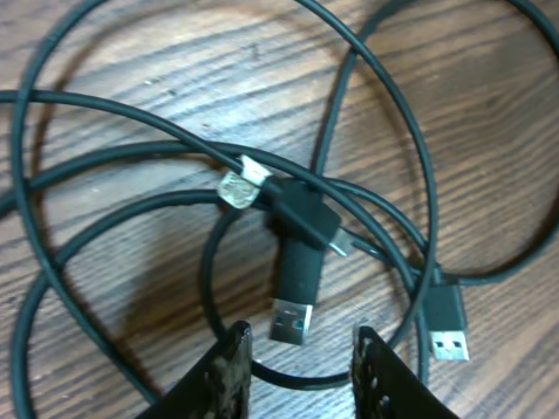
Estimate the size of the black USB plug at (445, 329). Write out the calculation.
True size ≈ 2.7 cm
Edge pixels: (443, 286), (448, 360)
Size in the image = √((448 - 443)² + (360 - 286)²) = 74 px
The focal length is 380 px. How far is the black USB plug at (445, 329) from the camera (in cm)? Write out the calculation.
Depth = focal length · true size / size in the image = 380 · 2.7 / 74 = 13.9 cm
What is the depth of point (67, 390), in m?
0.114
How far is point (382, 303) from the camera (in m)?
0.139
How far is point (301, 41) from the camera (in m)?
0.135
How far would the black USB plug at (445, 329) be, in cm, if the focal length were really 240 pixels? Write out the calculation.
Depth = focal length · true size / size in the image = 240 · 2.7 / 74 = 8.8 cm
